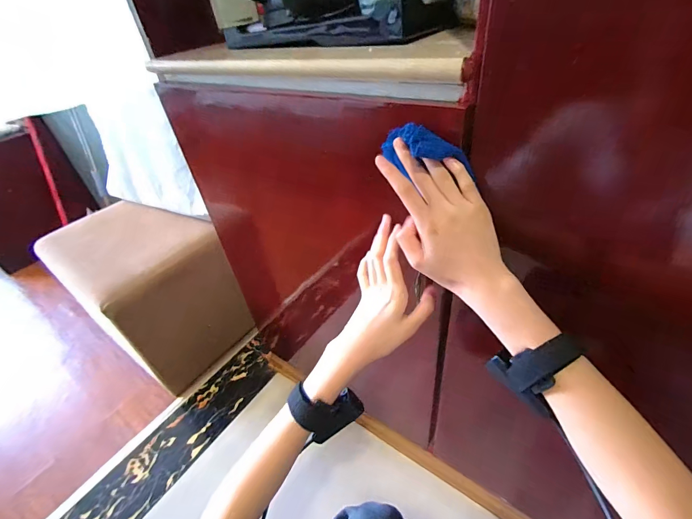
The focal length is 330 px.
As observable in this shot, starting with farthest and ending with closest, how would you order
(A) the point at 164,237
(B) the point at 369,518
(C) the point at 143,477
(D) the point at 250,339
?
(D) the point at 250,339, (A) the point at 164,237, (C) the point at 143,477, (B) the point at 369,518

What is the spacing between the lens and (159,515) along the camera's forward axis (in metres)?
0.876

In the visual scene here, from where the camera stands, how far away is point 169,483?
0.913m

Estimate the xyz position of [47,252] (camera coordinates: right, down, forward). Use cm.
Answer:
(-107.7, -2.4, 120.6)

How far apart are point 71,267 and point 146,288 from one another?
0.434 meters

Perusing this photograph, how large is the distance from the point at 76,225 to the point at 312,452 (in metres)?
1.136

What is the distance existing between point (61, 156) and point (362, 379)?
1936 millimetres

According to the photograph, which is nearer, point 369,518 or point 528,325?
point 528,325

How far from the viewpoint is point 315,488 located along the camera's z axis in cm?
86.1

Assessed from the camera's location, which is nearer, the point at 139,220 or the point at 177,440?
the point at 177,440

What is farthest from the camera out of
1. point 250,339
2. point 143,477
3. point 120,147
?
point 250,339

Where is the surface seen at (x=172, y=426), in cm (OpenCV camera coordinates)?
(-54.4, 52.6, 105.0)

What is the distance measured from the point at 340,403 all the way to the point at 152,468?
0.860 metres

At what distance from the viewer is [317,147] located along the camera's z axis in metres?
1.191

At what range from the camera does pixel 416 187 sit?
0.348m

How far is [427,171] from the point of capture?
34.5cm

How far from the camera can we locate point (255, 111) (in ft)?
2.936

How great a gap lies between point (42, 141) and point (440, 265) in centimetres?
213.2

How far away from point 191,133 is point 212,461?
90.7 centimetres

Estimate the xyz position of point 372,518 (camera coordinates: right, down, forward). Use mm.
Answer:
(41, 399, 516)

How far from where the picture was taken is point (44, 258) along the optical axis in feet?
3.918

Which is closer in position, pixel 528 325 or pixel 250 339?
pixel 528 325

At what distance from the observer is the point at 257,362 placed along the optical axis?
1179mm
